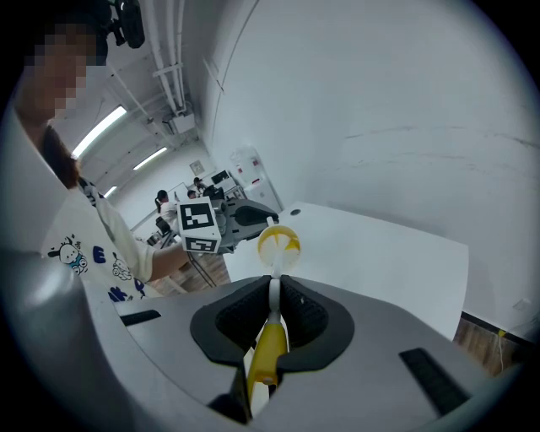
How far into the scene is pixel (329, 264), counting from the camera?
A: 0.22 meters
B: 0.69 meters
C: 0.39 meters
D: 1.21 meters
C
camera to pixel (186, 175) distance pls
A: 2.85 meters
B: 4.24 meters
B
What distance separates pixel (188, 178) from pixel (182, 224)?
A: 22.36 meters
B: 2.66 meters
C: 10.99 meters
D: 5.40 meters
D
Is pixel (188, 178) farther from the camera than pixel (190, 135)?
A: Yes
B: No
A
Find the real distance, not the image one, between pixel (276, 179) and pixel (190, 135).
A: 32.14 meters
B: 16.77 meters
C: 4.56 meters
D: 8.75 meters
C
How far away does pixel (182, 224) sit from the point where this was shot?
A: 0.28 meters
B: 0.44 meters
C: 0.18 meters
C
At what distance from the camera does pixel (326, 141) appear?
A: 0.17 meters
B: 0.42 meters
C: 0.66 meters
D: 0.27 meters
C
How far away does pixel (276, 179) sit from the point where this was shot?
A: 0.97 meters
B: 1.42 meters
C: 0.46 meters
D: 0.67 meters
B
